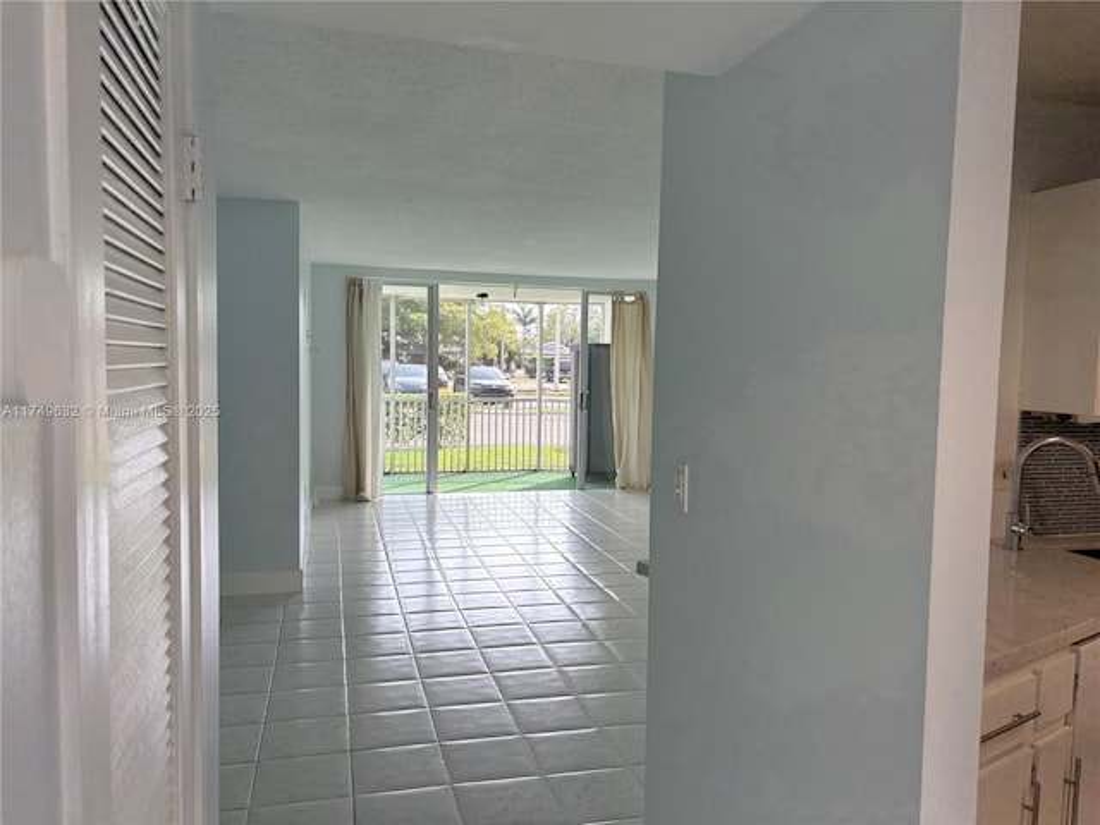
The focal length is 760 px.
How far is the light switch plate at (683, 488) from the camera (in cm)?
183.2
